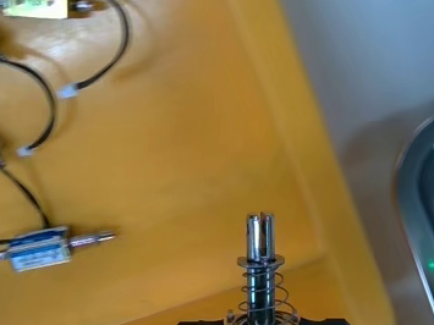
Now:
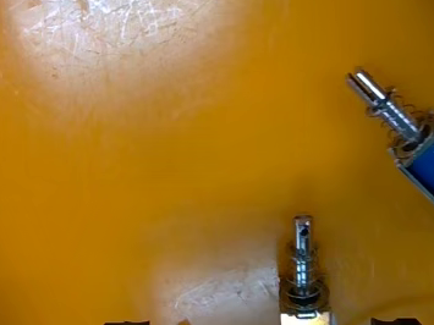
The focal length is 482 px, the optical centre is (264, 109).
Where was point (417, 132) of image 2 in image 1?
out of view
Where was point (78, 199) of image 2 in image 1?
out of view
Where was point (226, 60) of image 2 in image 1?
out of view
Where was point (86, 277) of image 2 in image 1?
out of view
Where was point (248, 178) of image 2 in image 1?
out of view
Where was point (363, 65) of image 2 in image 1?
out of view
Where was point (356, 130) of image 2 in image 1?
out of view
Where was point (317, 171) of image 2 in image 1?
out of view
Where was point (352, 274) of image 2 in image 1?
out of view
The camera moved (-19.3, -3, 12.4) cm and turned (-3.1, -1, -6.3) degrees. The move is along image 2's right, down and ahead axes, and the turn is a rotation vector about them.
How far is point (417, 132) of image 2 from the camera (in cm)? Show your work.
Match in image 1: out of view, so can't triangulate
Estimated depth ≈ 11.5 cm
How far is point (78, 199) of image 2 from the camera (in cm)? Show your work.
Match in image 1: out of view, so can't triangulate
Estimated depth ≈ 13.3 cm
